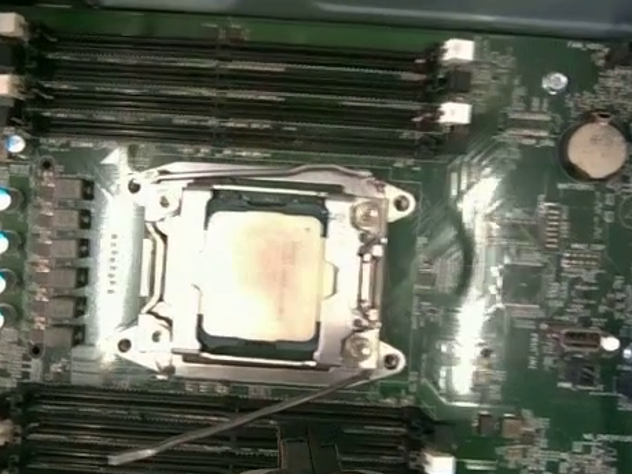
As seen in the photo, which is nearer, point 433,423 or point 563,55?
point 433,423

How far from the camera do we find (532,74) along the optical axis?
202 millimetres

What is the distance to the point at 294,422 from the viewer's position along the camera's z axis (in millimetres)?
192

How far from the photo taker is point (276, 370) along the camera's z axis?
193mm

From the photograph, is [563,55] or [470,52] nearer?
[470,52]

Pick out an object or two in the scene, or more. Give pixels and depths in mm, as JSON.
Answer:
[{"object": "thin lever", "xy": [237, 421], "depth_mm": 192}, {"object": "green motherboard", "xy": [524, 271], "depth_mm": 202}, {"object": "cpu", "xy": [260, 267], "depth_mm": 187}]

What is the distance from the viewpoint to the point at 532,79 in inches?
7.96

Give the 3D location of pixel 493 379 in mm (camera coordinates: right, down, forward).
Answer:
(64, 52, 202)

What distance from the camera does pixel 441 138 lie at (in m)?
0.186

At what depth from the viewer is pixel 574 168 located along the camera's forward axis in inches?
7.82

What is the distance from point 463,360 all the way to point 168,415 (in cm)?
10.8

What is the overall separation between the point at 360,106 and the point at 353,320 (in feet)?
0.249

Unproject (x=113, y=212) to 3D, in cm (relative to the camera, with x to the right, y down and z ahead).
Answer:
(-7.3, -0.9, 19.0)

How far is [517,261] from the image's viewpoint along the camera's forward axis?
7.96 inches

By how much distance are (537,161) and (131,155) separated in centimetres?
14.7

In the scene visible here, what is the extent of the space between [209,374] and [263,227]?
5.6cm

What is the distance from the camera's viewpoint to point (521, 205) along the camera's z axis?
20.2 centimetres
